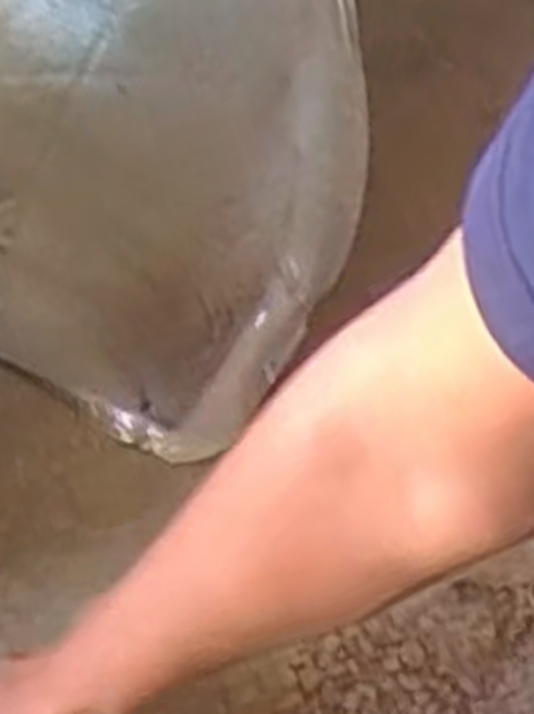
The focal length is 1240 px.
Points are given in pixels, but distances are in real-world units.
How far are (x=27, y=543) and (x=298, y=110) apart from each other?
33.4 centimetres

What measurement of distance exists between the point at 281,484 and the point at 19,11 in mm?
590

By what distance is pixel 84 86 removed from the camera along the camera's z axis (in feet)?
2.971

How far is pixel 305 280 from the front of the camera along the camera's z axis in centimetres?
84.3

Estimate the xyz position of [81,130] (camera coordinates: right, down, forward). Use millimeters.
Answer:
(-132, -159, 908)

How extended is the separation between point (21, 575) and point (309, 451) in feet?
1.303

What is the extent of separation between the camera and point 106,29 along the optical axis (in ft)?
2.975

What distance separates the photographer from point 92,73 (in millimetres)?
906

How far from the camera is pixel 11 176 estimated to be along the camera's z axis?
3.033 feet

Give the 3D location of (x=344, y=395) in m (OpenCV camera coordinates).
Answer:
(0.027, 0.014, 0.427)

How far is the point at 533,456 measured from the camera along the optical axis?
0.384m

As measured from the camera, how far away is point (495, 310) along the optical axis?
345 mm

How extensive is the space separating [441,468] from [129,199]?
0.523 m

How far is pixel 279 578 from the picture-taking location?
1.584ft

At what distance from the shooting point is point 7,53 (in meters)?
0.936

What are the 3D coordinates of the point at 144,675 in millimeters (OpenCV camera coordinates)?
(-54, 141, 539)
